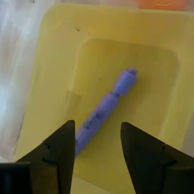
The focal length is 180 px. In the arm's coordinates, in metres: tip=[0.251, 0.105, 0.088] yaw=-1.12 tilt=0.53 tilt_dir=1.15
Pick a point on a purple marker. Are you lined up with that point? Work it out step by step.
Purple marker: at (106, 105)
Going straight down, the gripper lands at: (120, 120)
Offset right in the image ≈ -0.011 m
Offset up in the image ≈ 0.016 m
Image right, in the arm's axes = (cos(yaw), sin(yaw)) = (cos(-1.12), sin(-1.12)) = (0.436, -0.900)
Image up, in the arm's axes = (-sin(yaw), cos(yaw)) = (0.900, 0.436)
Move = offset right × image right + offset up × image up = -0.011 × (0.436, -0.900) + 0.016 × (0.900, 0.436) = (0.010, 0.017) m
Target = tip + move = (0.251, 0.105) + (0.010, 0.017) = (0.261, 0.122) m
Length of the move = √(0.010² + 0.017²) = 0.01972 m
Lined up (within 0.02 m)? 0.01972 < 0.02, so yes
